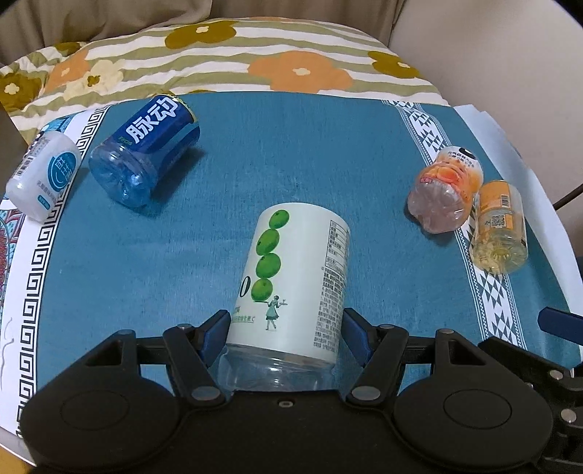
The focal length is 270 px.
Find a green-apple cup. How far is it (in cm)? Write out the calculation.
Pixel: (295, 281)
Edge pixels: (238, 290), (343, 311)
Size in the image = sqrt((343 - 238)^2 + (311 - 290)^2) = 107 px
Physical size: about 5.5 cm
Depth = focal length * physical size / size in the image = 270 * 5.5 / 107 = 13.9 cm
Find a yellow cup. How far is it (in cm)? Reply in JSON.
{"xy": [499, 226], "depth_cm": 18.6}
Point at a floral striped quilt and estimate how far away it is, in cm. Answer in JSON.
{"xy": [255, 58], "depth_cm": 65.1}
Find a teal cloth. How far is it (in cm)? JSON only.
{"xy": [292, 153], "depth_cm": 25.2}
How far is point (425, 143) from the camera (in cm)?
29.2
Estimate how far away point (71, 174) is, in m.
0.198
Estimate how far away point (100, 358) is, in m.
0.073
